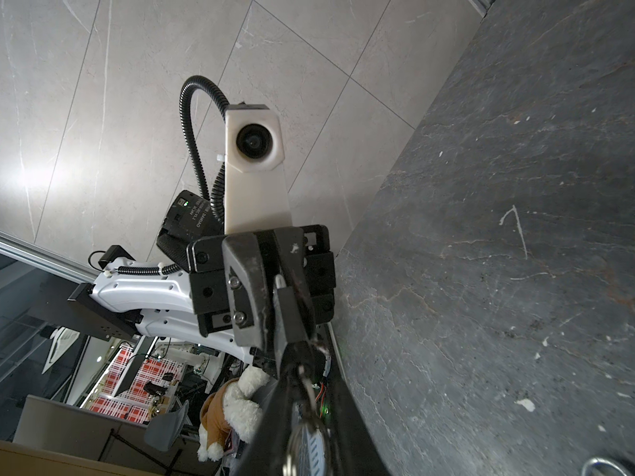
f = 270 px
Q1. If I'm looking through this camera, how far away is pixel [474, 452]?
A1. I'd say 24.3 cm.

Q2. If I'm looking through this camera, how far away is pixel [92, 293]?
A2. I'd say 35.2 cm.

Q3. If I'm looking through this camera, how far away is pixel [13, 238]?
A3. I'd say 64.2 cm.

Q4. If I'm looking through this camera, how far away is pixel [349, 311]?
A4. I'd say 53.1 cm.

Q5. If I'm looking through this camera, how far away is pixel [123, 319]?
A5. I'd say 39.1 cm.

